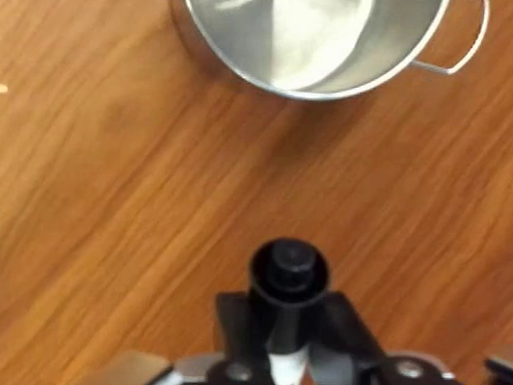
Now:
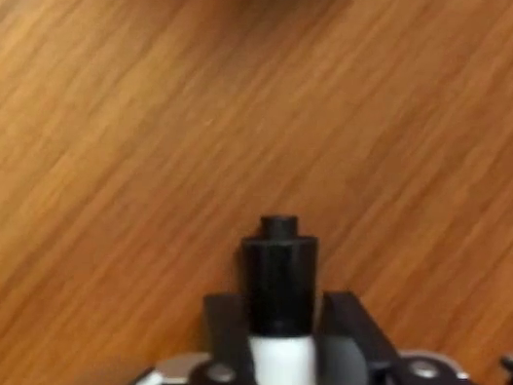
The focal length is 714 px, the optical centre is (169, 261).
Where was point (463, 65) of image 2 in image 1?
[403, 172]
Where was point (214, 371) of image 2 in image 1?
on the gripper
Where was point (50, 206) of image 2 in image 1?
[178, 252]
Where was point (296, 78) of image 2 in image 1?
[311, 182]
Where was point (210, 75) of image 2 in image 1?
[265, 181]
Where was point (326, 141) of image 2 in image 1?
[327, 215]
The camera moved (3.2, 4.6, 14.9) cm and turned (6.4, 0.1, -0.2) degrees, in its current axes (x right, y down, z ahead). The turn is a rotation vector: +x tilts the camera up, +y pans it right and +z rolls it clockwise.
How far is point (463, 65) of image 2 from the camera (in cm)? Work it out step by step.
In image 1: (403, 172)
Lens distortion: small
Corrected for the turn = (403, 172) rotated by (-6.4, -0.1, 0.2) degrees = (400, 253)
Disparity in y = 253 - 65 = 188 px
Pixels from centre = 253 - 261 = -8 px
Depth = (focal length * move down - pixels from centre * move ahead) / disparity = (714 * 4.6 - (-8) * 14.9) / 188 = (3284.4 - (-119.2)) / 188 = 3403.6 / 188 = 18.1 cm
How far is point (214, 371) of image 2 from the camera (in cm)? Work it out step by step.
In image 1: it moves with the camera, so can't triangulate
Depth by eye: about 12.9 cm
